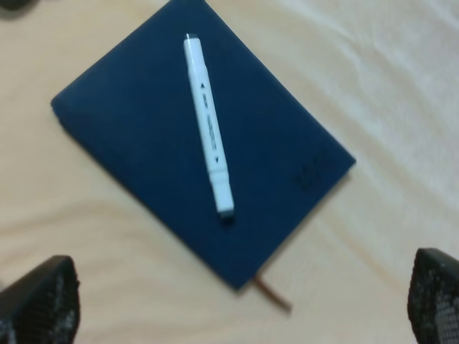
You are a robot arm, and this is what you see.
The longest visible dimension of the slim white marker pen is 154 mm.
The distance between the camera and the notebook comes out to 347 mm.
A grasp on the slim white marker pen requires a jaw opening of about 15 mm.
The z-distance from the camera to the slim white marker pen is 340 mm.
